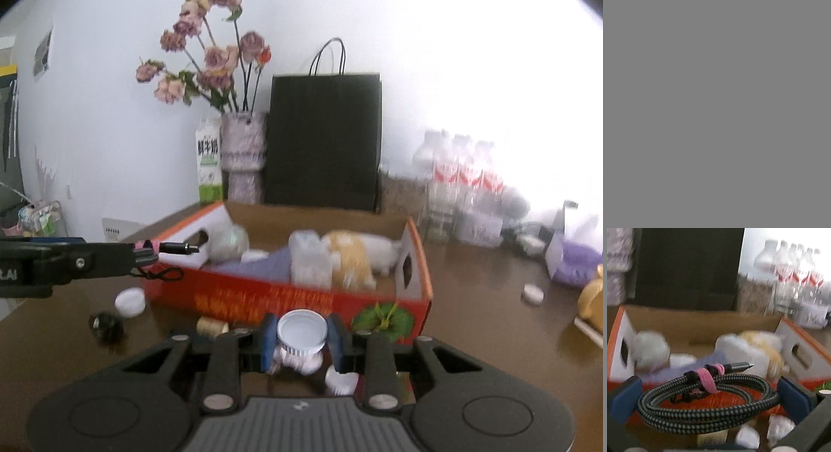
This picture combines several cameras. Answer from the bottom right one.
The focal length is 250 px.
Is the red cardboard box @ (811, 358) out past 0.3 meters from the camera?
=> yes
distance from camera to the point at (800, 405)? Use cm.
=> The camera is 11.8 centimeters from the point at (800, 405).
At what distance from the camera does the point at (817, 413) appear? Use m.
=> About 0.085 meters from the camera.
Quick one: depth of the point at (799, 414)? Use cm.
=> Maybe 11.8 centimeters.
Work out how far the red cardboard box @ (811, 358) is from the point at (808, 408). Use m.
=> That's roughly 0.331 meters.
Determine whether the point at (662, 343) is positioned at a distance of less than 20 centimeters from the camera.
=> no
